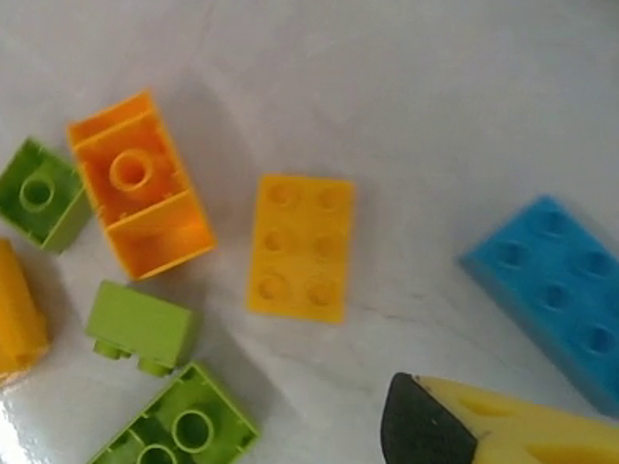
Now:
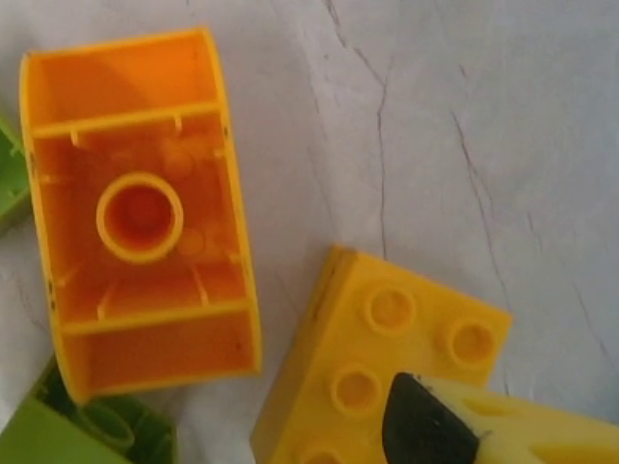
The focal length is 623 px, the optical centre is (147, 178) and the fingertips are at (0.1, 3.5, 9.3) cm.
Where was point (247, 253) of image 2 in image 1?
[182, 170]
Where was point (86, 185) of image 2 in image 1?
[104, 165]
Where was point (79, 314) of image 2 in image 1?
[113, 221]
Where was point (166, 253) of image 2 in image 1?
[145, 182]
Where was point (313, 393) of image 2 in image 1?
[256, 251]
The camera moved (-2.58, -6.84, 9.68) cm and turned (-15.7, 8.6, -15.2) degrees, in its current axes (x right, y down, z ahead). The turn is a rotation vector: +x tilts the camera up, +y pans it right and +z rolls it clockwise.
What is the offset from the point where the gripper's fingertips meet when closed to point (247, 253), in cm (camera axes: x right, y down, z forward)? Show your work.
Same point in image 1: (182, 170)
Lens distortion: small
With the camera's turn undone = (182, 170) rotated by (15.7, -8.6, 15.2) degrees = (113, -7)
Shift in y = -7 - 253 = -260 px
Pixels from centre = -7 - 178 = -185 px
Depth = (focal length * move down - pixels from centre * move ahead) / shift = (623 * (-6.84) - (-185) * 9.68) / (-260) = (-4261.32 - (-1790.8)) / (-260) = -2470.52 / (-260) = 9.5 cm
Right of the camera = (x - centre x) * depth / focal length = (247 - 147) * 9.5 / 623 = 1.5 cm
Down from the camera = (y - centre y) * depth / focal length = (253 - 178) * 9.5 / 623 = 1.1 cm
Offset = (right, down, depth) - fingertips = (1.5, 1.1, 9.5) - (0.1, 3.5, 9.3) = (1.4, -2.4, 0.2) cm
Would closing now pinch that exact spot? no
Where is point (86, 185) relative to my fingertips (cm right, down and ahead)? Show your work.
Same point in image 1: (104, 165)
Lens distortion: small
With the camera's turn undone = (104, 165) rotated by (15.7, -8.6, 15.2) degrees = (34, -37)
Shift in y = -37 - 185 = -222 px
Pixels from centre = -37 - 178 = -215 px
Depth = (focal length * move down - pixels from centre * move ahead) / shift = (623 * (-6.84) - (-215) * 9.68) / (-222) = (-4261.32 - (-2081.2)) / (-222) = -2180.12 / (-222) = 9.8 cm
Right of the camera = (x - centre x) * depth / focal length = (86 - 147) * 9.8 / 623 = -1.0 cm
Down from the camera = (y - centre y) * depth / focal length = (185 - 178) * 9.8 / 623 = 0.1 cm
Offset = (right, down, depth) - fingertips = (-1.0, 0.1, 9.8) - (0.1, 3.5, 9.3) = (-1.1, -3.4, 0.5) cm
Would closing now pinch that exact spot? no
